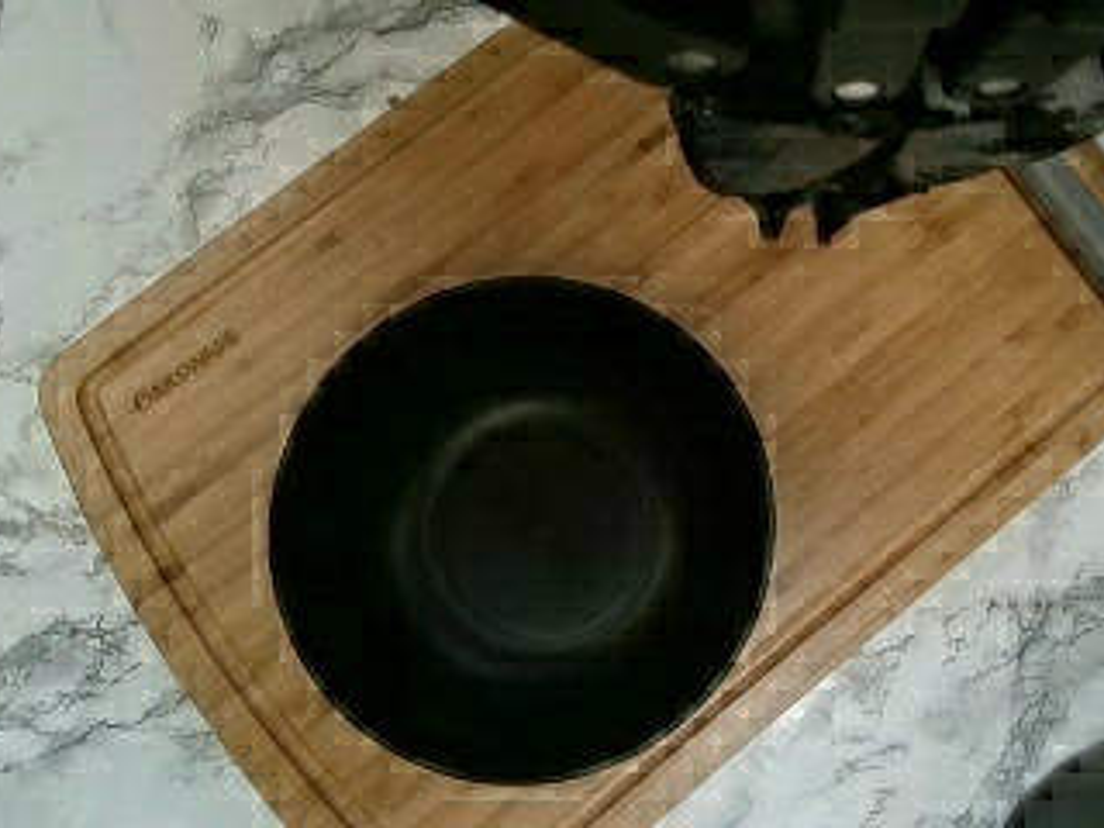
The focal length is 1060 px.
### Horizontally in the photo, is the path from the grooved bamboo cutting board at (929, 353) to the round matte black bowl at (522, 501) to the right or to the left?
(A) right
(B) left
B

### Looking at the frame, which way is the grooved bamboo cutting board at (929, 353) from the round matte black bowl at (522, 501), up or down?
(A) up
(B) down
A

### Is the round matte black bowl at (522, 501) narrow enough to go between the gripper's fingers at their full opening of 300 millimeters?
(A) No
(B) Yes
B

